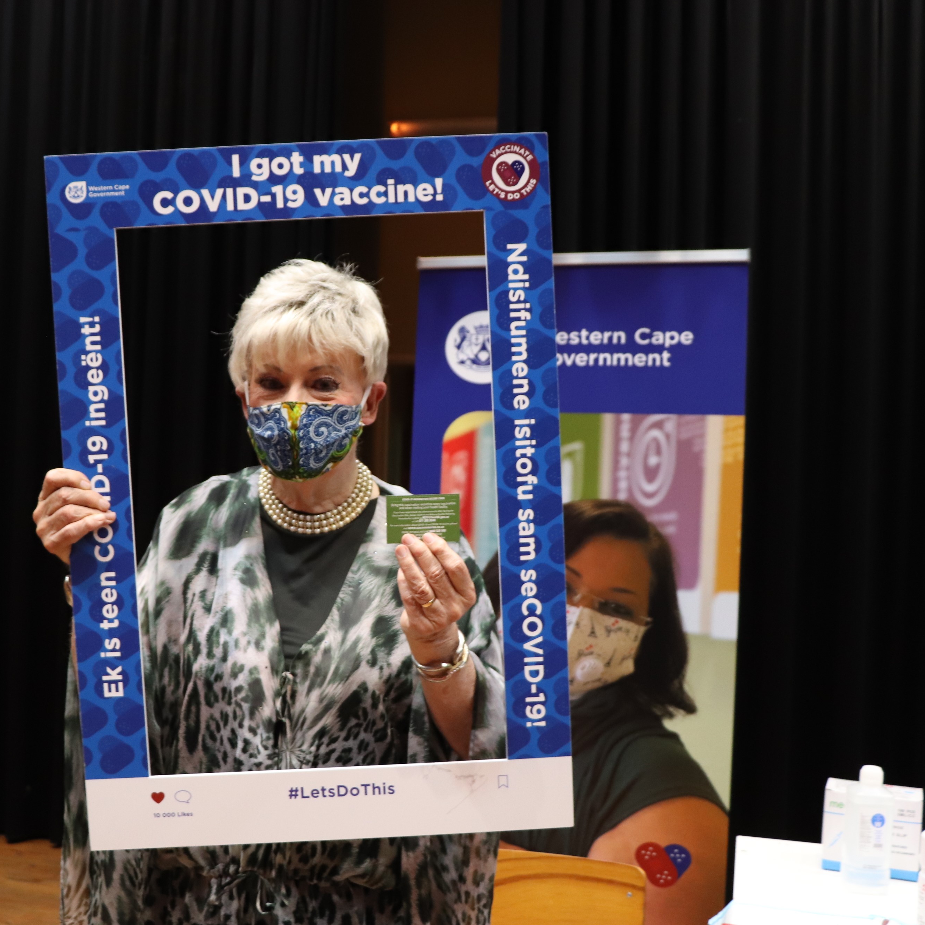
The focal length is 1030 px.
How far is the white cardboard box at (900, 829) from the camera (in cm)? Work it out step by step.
Edges: (891, 784), (891, 878)
Physical size: about 16.9 cm
Size in pixels = 878 - 784 = 94 px
Depth = focal length * physical size / size in pixels = 1030 * 16.9 / 94 = 185.2 cm
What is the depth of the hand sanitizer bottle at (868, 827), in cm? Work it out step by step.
Edges: (873, 765), (864, 889)
Physical size: about 22.1 cm
Size in pixels = sqrt((873 - 864)^2 + (889 - 765)^2) = 124 px
Depth = focal length * physical size / size in pixels = 1030 * 22.1 / 124 = 183.6 cm
